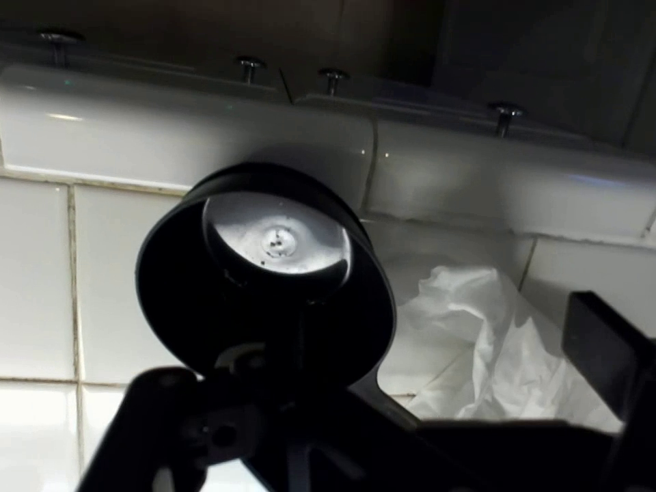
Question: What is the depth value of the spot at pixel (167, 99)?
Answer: About 211 mm from the camera.

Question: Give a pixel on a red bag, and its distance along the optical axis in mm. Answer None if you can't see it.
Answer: None

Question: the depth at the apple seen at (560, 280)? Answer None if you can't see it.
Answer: None

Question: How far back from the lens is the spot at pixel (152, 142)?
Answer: 213 mm from the camera.

